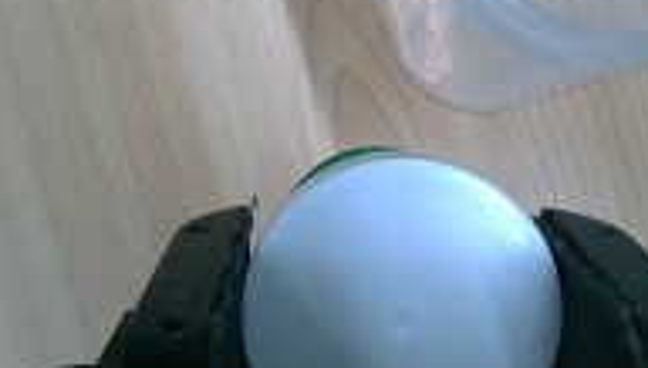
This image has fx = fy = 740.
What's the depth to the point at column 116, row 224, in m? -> 0.227 metres
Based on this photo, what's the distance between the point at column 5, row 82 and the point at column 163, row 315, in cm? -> 17.9 centimetres
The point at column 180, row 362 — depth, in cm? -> 7.2 centimetres
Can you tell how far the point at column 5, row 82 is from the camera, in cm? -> 22.9 centimetres
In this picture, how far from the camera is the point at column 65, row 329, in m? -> 0.225 metres
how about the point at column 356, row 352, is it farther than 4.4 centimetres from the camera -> yes
